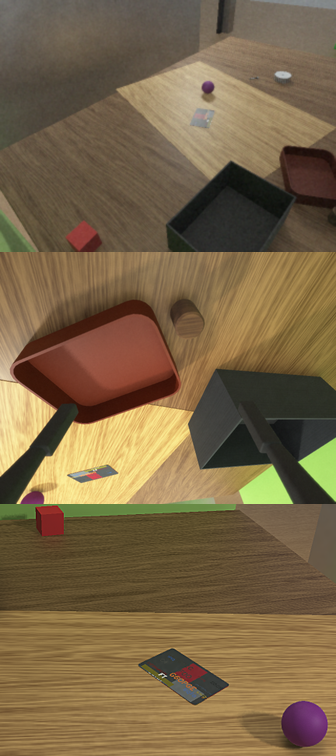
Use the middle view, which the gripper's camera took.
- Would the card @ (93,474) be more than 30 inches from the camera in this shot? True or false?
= False
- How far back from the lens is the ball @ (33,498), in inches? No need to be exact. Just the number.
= 15
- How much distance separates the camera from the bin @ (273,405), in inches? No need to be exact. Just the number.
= 8
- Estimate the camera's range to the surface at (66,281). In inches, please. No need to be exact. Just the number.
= 5
